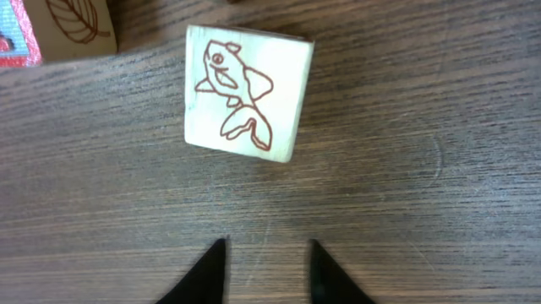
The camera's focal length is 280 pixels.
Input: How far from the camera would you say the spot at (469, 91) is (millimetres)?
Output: 86 mm
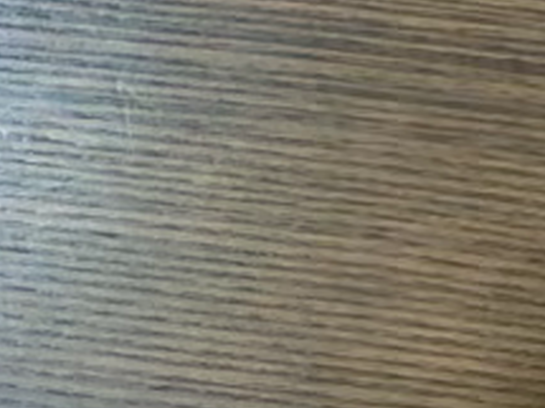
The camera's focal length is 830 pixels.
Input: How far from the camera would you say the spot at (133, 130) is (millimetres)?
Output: 133 mm
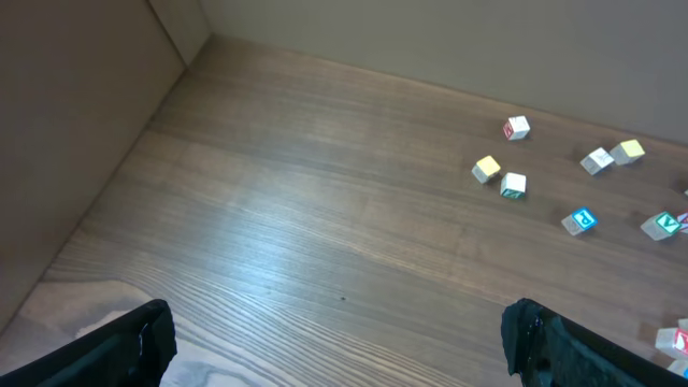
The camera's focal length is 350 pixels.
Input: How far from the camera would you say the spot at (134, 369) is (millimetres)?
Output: 81 mm
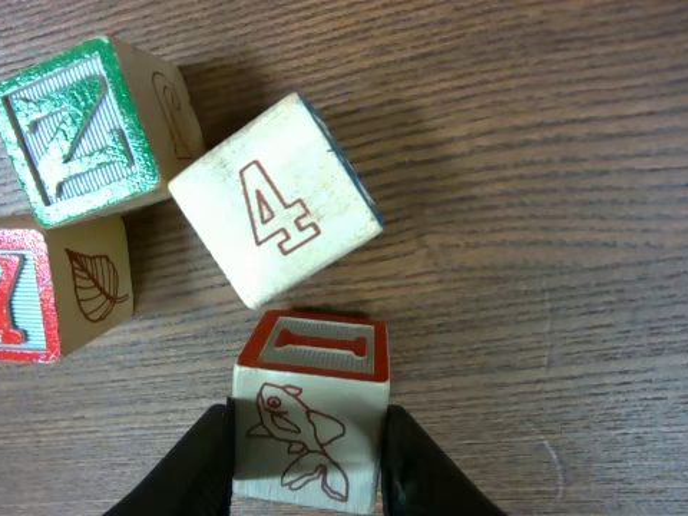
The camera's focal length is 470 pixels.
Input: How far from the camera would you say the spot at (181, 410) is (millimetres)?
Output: 130 mm
